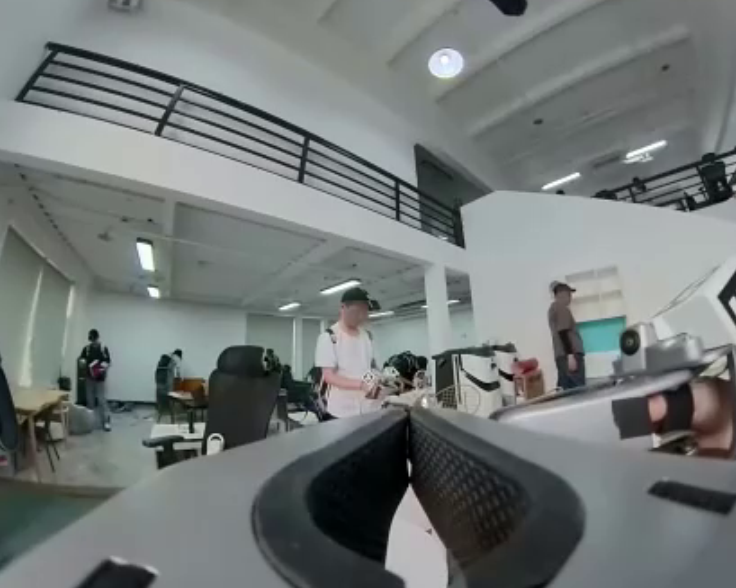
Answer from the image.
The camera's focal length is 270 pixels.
**Looking at this photo, is the spot at (220, 437) or the spot at (238, 71) farther from where the picture was taken?**
the spot at (238, 71)

**Looking at this photo, is the spot at (389, 62) or the spot at (479, 355) farther from where the picture was taken?**
the spot at (389, 62)

**Looking at this photo, is the spot at (637, 209) or the spot at (483, 133) farther from where the picture was taken?**
the spot at (483, 133)

